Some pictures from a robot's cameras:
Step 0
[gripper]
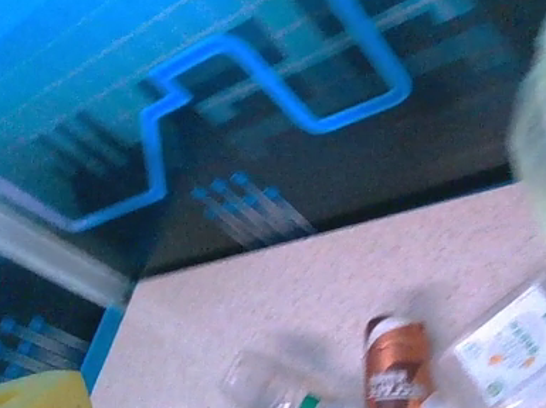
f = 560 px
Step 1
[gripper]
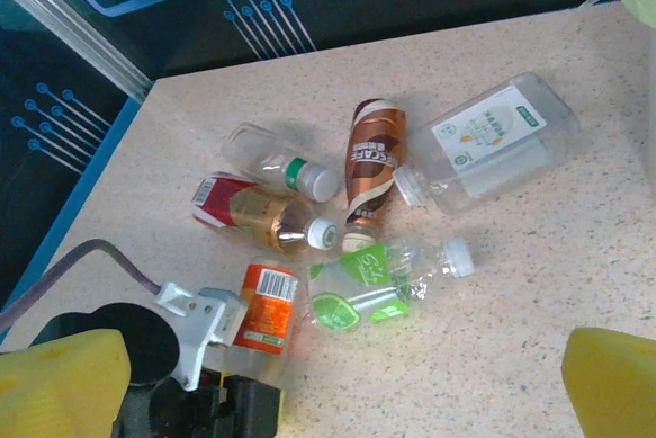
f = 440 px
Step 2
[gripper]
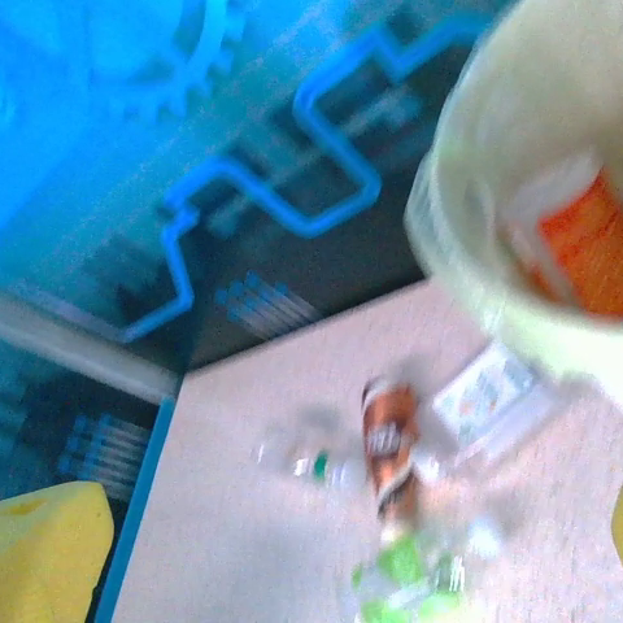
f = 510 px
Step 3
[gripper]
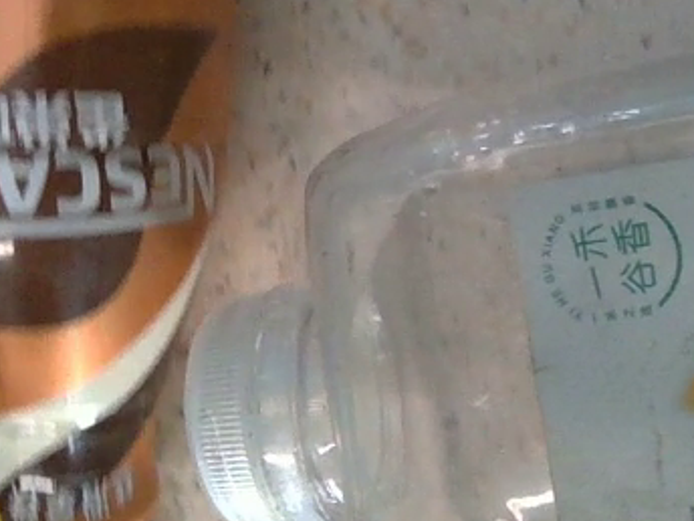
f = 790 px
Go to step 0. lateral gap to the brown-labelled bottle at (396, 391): Right by 1.3 in.
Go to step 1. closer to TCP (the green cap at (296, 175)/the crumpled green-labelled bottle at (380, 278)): The crumpled green-labelled bottle.
